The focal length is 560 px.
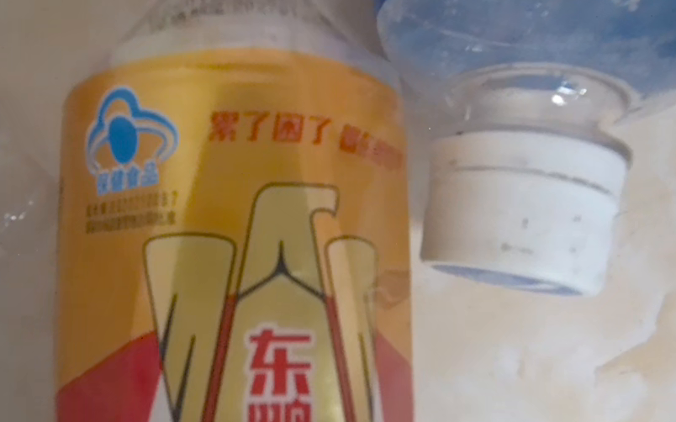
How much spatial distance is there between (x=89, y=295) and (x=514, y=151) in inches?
2.71

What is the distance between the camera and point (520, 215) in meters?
0.10

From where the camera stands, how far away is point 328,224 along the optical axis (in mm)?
72

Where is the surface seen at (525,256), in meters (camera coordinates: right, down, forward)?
(0.029, 0.007, 0.097)

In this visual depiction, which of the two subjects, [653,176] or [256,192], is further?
[653,176]

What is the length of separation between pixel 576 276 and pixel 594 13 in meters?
0.04

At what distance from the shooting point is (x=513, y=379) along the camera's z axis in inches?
5.59

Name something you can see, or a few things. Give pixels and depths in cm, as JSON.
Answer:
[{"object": "orange-and-red labelled bottle", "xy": [236, 319], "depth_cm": 6.7}]

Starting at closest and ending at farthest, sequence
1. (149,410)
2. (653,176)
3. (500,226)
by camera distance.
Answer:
1. (149,410)
2. (500,226)
3. (653,176)

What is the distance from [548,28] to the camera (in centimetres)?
9.9

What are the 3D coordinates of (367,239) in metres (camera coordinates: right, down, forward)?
(0.003, 0.004, 0.076)

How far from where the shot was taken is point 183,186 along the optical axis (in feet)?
0.22

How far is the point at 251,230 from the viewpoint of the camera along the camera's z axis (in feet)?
0.23

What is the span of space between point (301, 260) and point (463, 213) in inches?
1.56

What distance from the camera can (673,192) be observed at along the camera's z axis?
158 mm

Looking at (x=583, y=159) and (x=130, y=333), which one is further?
(x=583, y=159)

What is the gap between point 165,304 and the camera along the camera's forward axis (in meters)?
0.07

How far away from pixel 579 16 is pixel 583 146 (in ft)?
0.06
